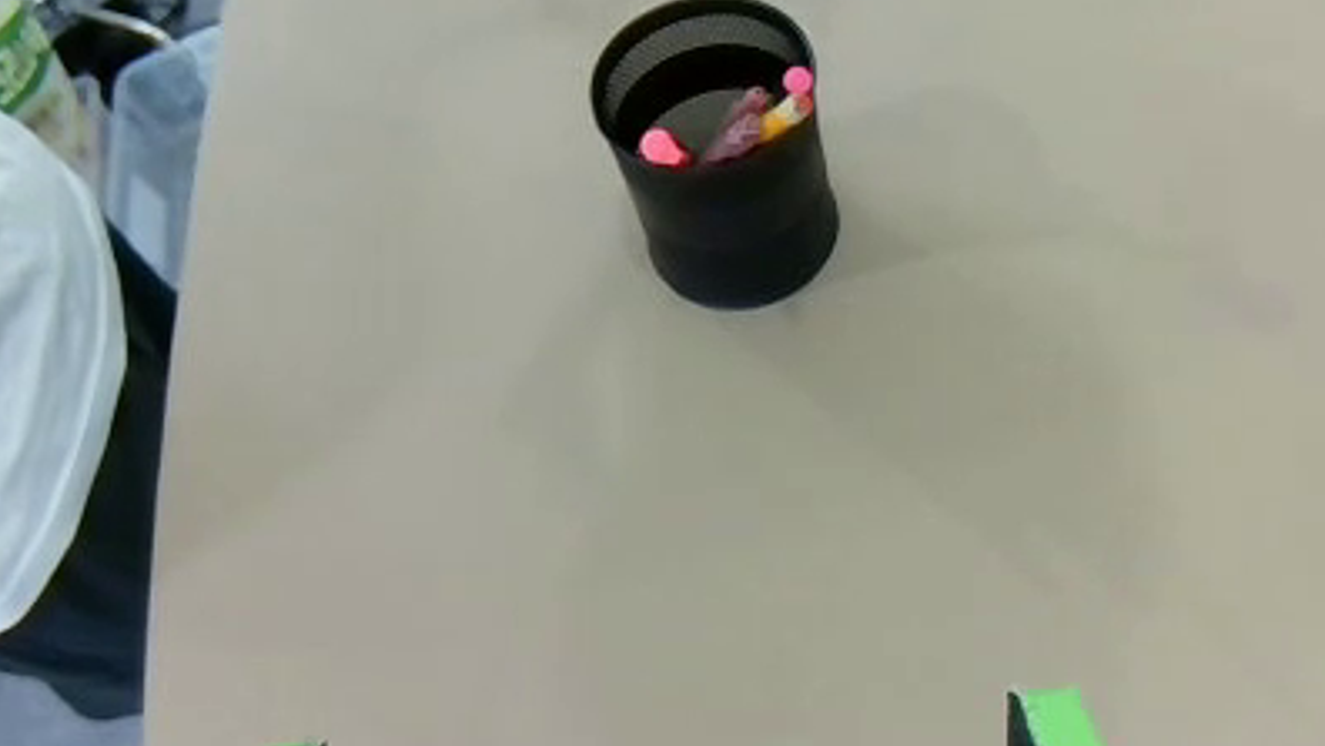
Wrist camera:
- Measure the pen holder for me, longest side. (in meters) Format: JSON
- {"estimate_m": 0.127}
- Tell me the distance from the camera to the pen holder. (in meters) Format: JSON
- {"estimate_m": 0.427}
- Does the pen holder stretch wider than 0.16 meters? Format: JSON
- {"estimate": false}
